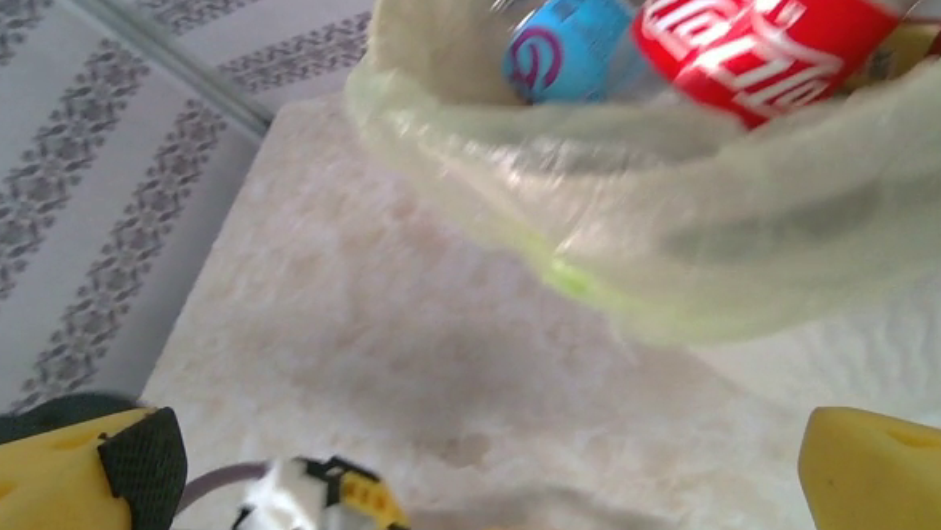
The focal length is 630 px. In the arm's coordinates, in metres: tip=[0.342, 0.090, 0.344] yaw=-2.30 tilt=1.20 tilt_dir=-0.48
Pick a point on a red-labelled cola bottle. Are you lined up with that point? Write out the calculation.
Red-labelled cola bottle: at (762, 20)
Going straight down, the gripper lands: below the picture
Gap right in the picture ≈ 0.058 m
Gap up in the picture ≈ 0.107 m
Picture right, in the arm's axes = (cos(yaw), sin(yaw)) = (cos(-2.30), sin(-2.30)) = (-0.666, -0.746)
Picture up, in the arm's axes = (-sin(yaw), cos(yaw)) = (0.746, -0.666)
Move = gap right · picture right + gap up · picture up = 0.058 · (-0.666, -0.746) + 0.107 · (0.746, -0.666) = (0.041, -0.115) m
Goal = tip + move = (0.342, 0.090) + (0.041, -0.115) = (0.383, -0.025) m
Length of the move = √(0.041² + (-0.115)²) = 0.122 m
Lined up (within 0.02 m)? 0.122 ≥ 0.02, so no
